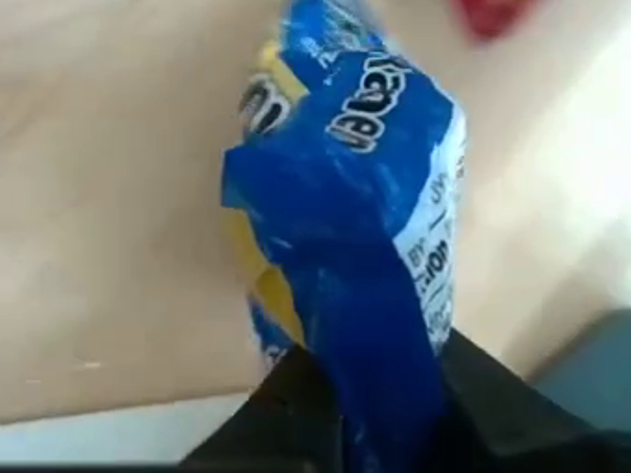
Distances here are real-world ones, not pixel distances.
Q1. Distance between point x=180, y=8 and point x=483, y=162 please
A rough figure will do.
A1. 15 cm

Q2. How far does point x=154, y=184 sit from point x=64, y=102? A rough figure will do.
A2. 3 cm

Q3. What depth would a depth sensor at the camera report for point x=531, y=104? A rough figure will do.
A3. 27 cm

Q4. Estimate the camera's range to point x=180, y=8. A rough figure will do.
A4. 17 cm

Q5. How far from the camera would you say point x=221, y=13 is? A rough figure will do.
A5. 17 cm

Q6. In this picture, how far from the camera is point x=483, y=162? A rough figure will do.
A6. 26 cm

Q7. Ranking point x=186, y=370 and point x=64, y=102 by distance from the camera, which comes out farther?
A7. point x=186, y=370

